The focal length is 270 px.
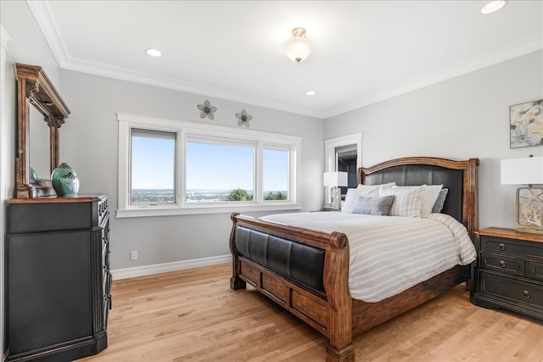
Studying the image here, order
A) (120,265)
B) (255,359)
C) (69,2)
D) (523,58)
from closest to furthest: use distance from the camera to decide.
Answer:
(255,359) → (69,2) → (523,58) → (120,265)

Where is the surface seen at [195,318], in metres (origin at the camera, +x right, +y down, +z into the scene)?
(-0.68, 1.23, 2.37)

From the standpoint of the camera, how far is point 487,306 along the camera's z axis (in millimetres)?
2547

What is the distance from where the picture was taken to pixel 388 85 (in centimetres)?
381

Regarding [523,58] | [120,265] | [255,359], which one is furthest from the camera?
[120,265]

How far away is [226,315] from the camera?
94.7 inches

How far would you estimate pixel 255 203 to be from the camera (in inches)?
176

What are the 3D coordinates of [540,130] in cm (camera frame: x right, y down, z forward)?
(265, -50, 262)

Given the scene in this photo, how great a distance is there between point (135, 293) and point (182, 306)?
71 cm

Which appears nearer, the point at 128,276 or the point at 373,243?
the point at 373,243

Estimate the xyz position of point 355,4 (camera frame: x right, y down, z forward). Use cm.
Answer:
(68, -142, 213)

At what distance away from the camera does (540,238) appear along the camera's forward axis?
2.25 meters

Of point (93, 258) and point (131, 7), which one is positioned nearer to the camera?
point (93, 258)

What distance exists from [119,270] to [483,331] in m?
3.84

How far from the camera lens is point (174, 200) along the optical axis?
385 centimetres

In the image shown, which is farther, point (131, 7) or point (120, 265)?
point (120, 265)

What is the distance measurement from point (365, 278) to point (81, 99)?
3650 millimetres

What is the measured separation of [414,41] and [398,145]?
1.60 m

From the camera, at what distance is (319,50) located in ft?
9.37

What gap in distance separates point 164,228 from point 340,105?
3.56 metres

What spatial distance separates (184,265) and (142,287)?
2.41 feet

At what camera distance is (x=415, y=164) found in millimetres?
3598

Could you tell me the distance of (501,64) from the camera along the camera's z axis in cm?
292
